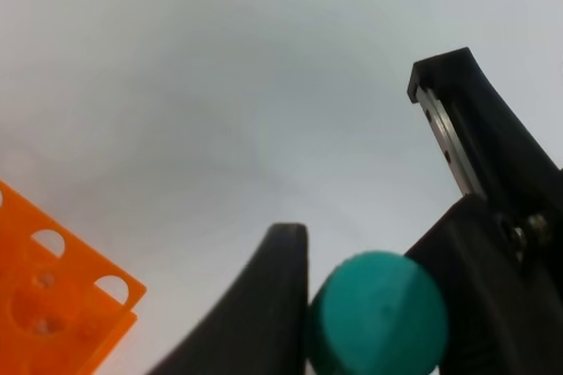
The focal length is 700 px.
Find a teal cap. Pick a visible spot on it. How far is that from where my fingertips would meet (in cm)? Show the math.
Where the fingertips would meet: pixel (374, 272), depth ≈ 12.4 cm
Teal cap: pixel (378, 322), depth ≈ 9.6 cm
Forward = object depth - fingertip depth = 9.6 - 12.4 = -2.8 cm
Right of the fingertips ≈ 0.0 cm
Down from the fingertips ≈ 0.0 cm
Total distance = √(forward² + right² + down²) = √((-2.8)² + 0.0² + 0.0²) = 2.8 cm
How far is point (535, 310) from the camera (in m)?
0.09
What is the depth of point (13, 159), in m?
0.36
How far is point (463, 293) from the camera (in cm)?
10.0
